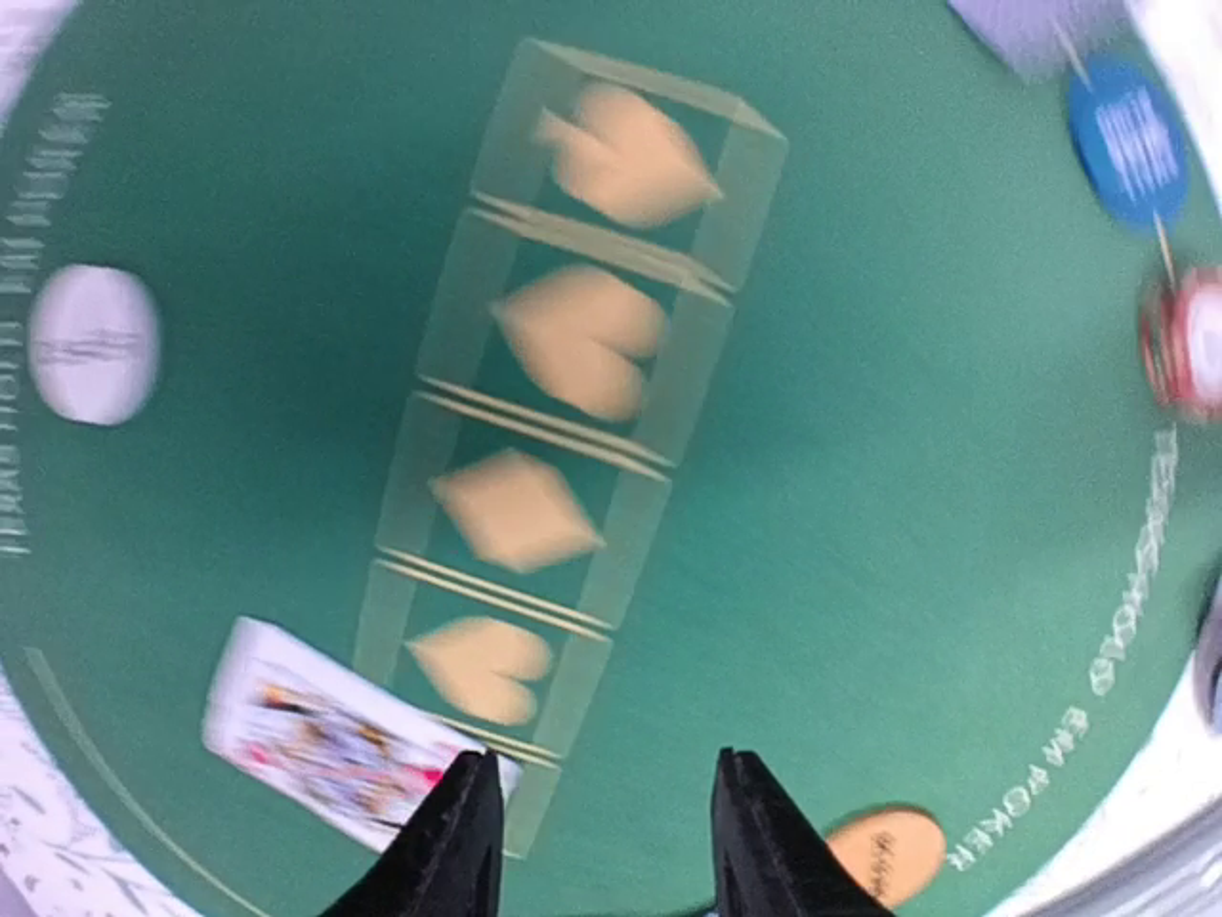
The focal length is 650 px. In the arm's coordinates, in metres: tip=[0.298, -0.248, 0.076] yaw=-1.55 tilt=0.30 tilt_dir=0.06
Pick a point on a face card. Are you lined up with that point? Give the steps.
Face card: at (298, 721)
Spot straight below the gripper: (612, 611)
Error right in the image ≈ -0.096 m
Error up in the image ≈ -0.042 m
Image right, in the arm's axes = (cos(yaw), sin(yaw)) = (cos(-1.55), sin(-1.55)) = (0.021, -1.000)
Image up, in the arm's axes = (-sin(yaw), cos(yaw)) = (1.000, 0.021)
Move = error right * image right + error up * image up = -0.096 * (0.021, -1.000) + (-0.042) * (1.000, 0.021) = (-0.044, 0.095) m
New position = tip + move = (0.298, -0.248) + (-0.044, 0.095) = (0.254, -0.153) m
Length of the move = sqrt((-0.044)^2 + 0.095^2) = 0.105 m
Lined up (within 0.02 m)? 0.105 >= 0.02, so no
